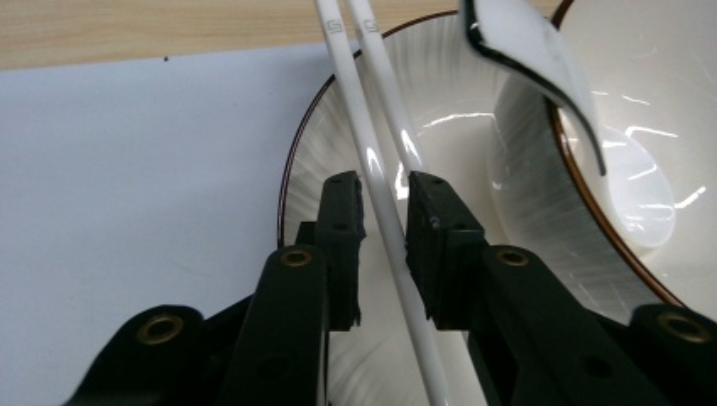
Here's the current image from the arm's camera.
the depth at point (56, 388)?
10.9 cm
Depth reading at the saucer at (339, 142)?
12.9 cm
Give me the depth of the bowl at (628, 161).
13.2 cm
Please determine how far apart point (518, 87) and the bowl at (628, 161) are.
7.0 cm
